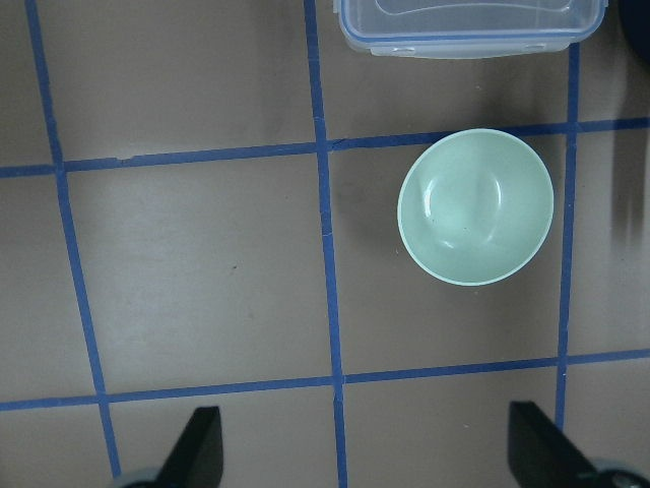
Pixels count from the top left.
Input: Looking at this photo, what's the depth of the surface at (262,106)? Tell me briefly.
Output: The camera is separated from the surface at (262,106) by 43.5cm.
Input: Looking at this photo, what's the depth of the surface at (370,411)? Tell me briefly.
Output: The camera is separated from the surface at (370,411) by 50.5cm.
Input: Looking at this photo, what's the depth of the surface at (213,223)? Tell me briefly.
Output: The camera is separated from the surface at (213,223) by 45.6cm.
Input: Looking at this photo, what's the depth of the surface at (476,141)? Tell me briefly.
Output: The camera is separated from the surface at (476,141) by 41.7cm.
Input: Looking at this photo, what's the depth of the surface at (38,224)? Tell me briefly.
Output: The camera is separated from the surface at (38,224) by 44.7cm.
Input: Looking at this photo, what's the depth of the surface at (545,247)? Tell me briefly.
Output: The camera is separated from the surface at (545,247) by 47.3cm.
